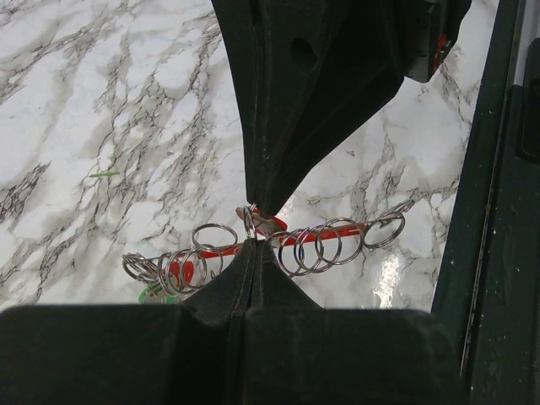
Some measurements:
For the surface at <353, 59> versus the surface at <447, 64>, closer to the camera is the surface at <353, 59>.
The range from the camera to the surface at <290, 158> is 13 cm.
The surface at <62, 124> and the surface at <343, 99> sit about 34 cm from each other.
For the surface at <343, 99> versus the surface at <67, 326>, the deeper object is the surface at <343, 99>.
